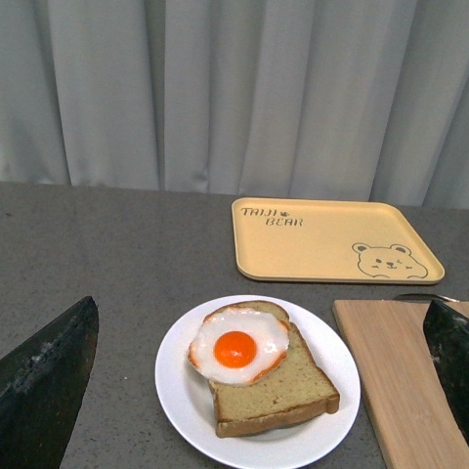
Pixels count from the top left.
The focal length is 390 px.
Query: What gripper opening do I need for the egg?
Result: 8.6 centimetres.
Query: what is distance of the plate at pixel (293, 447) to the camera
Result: 32.3 centimetres.
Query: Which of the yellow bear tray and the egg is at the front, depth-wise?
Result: The egg.
